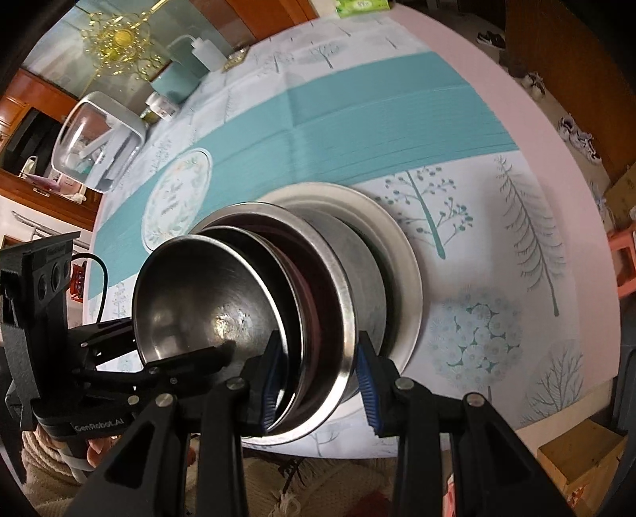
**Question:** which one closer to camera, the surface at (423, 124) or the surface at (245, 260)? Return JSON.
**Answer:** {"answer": "surface at (245, 260)"}

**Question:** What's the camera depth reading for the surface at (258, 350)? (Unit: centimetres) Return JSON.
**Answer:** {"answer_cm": 14.0}

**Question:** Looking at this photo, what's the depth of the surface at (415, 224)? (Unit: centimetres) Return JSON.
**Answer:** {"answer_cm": 19.9}

